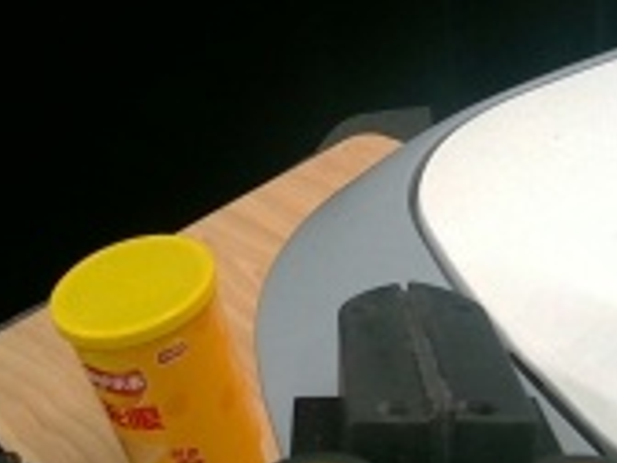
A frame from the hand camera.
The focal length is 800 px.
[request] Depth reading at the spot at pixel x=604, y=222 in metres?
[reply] 0.135 m.
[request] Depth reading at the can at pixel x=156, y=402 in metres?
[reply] 0.334 m.
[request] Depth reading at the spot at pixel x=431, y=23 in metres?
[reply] 1.536 m.
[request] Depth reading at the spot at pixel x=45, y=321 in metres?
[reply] 0.599 m.
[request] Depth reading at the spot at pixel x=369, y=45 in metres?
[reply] 1.467 m.
